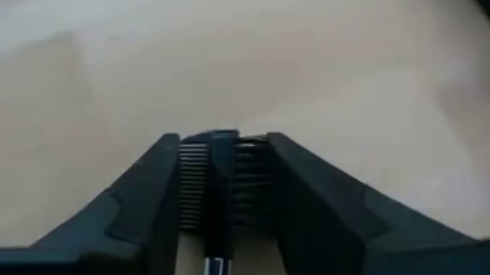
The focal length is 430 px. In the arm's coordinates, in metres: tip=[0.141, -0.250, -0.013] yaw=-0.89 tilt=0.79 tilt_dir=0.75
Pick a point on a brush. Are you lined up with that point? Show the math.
Brush: pixel (212, 244)
Where the gripper would land if lowered straight down: (230, 155)
Error right in the picture ≈ -0.005 m
Error up in the picture ≈ -0.022 m
Picture right, in the arm's axes = (cos(yaw), sin(yaw)) = (cos(-0.89), sin(-0.89)) = (0.629, -0.777)
Picture up, in the arm's axes = (-sin(yaw), cos(yaw)) = (0.777, 0.629)
Move = error right × picture right + error up × picture up = -0.005 × (0.629, -0.777) + (-0.022) × (0.777, 0.629) = (-0.020, -0.010) m
New position = tip + move = (0.141, -0.250) + (-0.020, -0.010) = (0.121, -0.260) m
Distance to move = √((-0.020)² + (-0.010)²) = 0.022 m
Lined up (within 0.02 m)? 0.022 ≥ 0.02, so no
